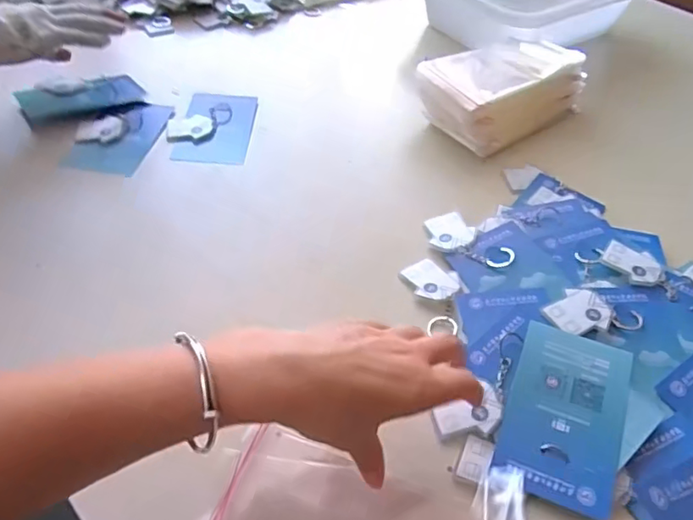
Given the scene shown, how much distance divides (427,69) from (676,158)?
0.53 m

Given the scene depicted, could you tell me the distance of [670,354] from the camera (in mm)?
458

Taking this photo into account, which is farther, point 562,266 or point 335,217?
point 335,217

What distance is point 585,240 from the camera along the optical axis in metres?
0.54

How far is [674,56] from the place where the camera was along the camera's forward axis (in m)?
0.89

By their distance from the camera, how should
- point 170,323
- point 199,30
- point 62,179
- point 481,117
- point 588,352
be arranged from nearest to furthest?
point 588,352
point 170,323
point 62,179
point 481,117
point 199,30

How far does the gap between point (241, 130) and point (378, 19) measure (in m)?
0.40

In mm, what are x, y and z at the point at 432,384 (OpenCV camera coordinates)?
(49, 71, 324)

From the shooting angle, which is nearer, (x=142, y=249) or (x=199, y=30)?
(x=142, y=249)

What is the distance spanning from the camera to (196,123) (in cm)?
66.8

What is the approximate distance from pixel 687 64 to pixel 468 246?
0.62m

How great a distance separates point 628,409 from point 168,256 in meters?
0.42

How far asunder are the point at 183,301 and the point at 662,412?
1.341ft

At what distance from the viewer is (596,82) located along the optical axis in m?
0.94

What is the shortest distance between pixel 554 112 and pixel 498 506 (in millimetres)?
528

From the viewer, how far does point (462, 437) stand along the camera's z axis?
16.26 inches

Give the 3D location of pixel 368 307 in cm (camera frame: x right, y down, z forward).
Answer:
(2.3, 4.8, 57.9)

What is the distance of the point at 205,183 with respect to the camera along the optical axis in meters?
0.61

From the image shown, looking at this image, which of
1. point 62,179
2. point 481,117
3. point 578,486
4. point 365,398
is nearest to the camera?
point 365,398

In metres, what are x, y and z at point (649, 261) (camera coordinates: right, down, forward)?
(0.275, 0.001, 0.513)

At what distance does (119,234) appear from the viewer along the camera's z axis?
0.55 m

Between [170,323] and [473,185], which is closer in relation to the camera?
[170,323]

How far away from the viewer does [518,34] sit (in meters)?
0.75
